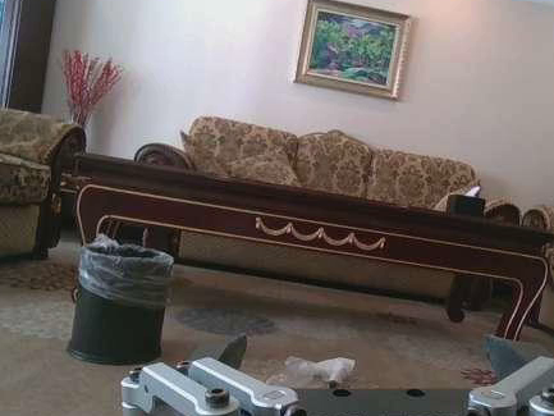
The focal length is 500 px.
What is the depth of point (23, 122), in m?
2.24
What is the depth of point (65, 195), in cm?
292.2
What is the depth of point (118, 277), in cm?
118.7
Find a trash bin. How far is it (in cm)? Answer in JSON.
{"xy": [124, 278], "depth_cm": 119.1}
